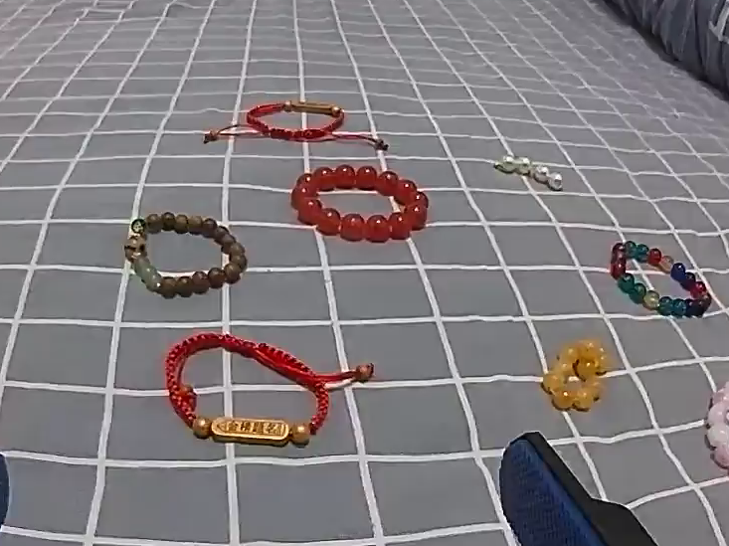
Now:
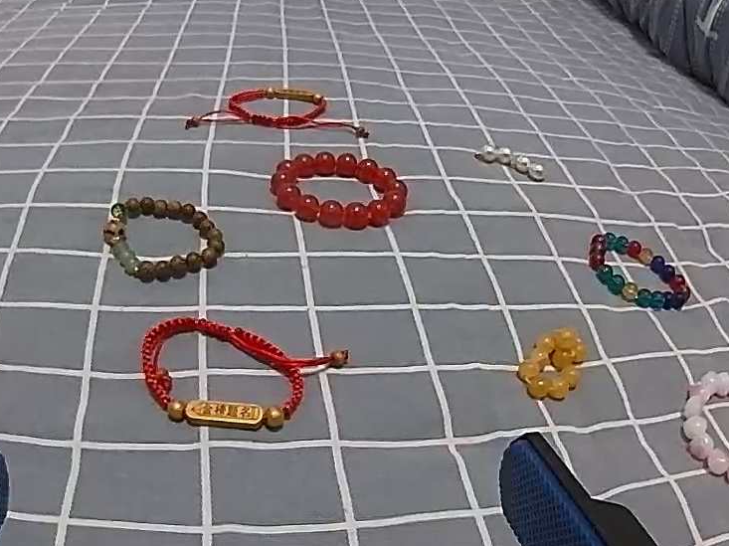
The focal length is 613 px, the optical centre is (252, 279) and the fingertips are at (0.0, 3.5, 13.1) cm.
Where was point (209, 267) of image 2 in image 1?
[231, 282]
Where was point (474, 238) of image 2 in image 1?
[496, 249]
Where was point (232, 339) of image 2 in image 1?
[256, 355]
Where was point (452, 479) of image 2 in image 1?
[479, 493]
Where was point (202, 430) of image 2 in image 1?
[228, 446]
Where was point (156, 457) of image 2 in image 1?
[182, 475]
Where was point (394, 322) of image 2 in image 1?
[418, 335]
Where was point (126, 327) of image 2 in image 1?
[150, 344]
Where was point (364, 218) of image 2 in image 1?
[385, 231]
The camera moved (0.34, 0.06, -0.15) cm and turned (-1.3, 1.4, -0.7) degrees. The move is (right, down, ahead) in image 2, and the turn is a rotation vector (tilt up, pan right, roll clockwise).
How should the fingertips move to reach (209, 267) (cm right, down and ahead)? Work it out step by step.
In image 1: (231, 282)
Lens distortion: small
Corrected for the turn = (231, 282) rotated by (1.3, -1.4, 0.7) degrees = (216, 268)
Parallax in x = 216 - 209 = 7 px, too small to triangulate
Depth by eye ~ 29.4 cm
Right of the camera = (x - centre x) * depth / focal length = (209 - 252) * 29.4 / 613 = -2.1 cm
Down from the camera = (y - centre y) * depth / focal length = (267 - 279) * 29.4 / 613 = -0.6 cm
From the fingertips = (right, down, depth) - fingertips = (-2.1, -0.6, 29.4) - (0.0, 3.5, 13.1) = (-2.1, -4.1, 16.3) cm
Between the fingers? no
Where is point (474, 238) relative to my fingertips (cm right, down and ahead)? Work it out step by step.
In image 1: (496, 249)
Lens distortion: small
Corrected for the turn = (496, 249) rotated by (1.3, -1.4, 0.7) degrees = (480, 238)
Parallax in x = 480 - 474 = 6 px, too small to triangulate
Depth by eye ~ 32.1 cm
Right of the camera ~ 12.2 cm
Down from the camera ~ -2.3 cm
From the fingertips = (right, down, depth) - fingertips = (12.2, -2.3, 32.1) - (0.0, 3.5, 13.1) = (12.2, -5.8, 19.0) cm
Between the fingers? no
